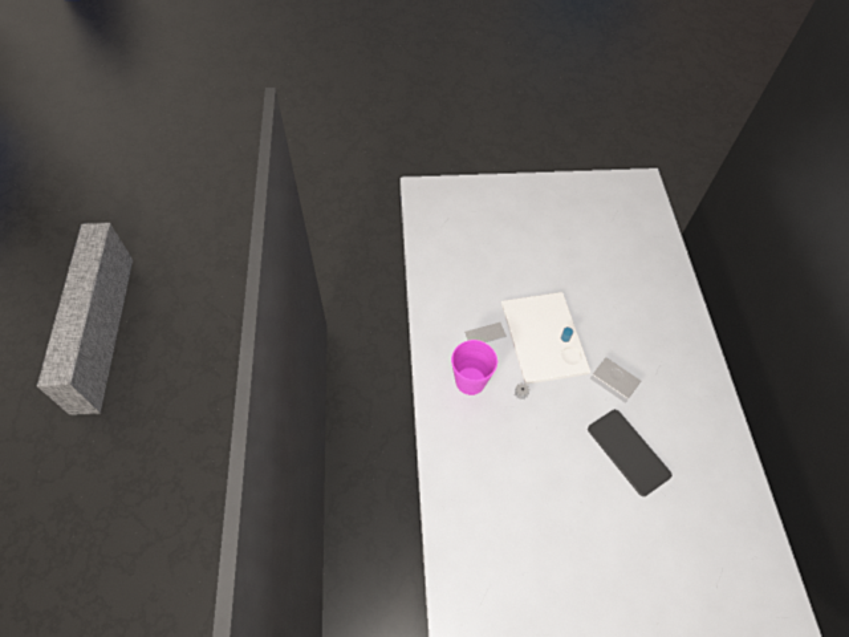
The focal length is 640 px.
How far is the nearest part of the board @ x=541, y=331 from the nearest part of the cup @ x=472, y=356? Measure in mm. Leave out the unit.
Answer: 69
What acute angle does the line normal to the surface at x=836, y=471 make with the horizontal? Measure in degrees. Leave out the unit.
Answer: 0
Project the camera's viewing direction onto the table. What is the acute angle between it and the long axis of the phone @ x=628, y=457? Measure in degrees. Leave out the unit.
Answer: 34
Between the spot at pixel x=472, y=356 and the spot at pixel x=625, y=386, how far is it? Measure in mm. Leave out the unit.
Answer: 292
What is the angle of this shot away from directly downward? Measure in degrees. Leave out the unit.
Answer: 31
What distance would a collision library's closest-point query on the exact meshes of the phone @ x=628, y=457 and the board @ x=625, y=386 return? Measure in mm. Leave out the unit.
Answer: 24
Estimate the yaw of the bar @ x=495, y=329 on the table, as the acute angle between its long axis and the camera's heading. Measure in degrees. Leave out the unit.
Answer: 71
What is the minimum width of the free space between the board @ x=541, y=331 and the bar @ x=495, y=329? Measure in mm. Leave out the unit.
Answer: 9
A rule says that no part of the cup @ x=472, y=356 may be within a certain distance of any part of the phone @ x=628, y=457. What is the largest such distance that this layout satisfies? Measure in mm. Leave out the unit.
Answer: 198
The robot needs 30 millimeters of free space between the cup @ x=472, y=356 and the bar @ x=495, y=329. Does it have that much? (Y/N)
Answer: Y
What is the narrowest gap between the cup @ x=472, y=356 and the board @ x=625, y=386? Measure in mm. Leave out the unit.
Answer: 195
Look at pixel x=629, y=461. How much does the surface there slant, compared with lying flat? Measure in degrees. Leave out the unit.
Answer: 0
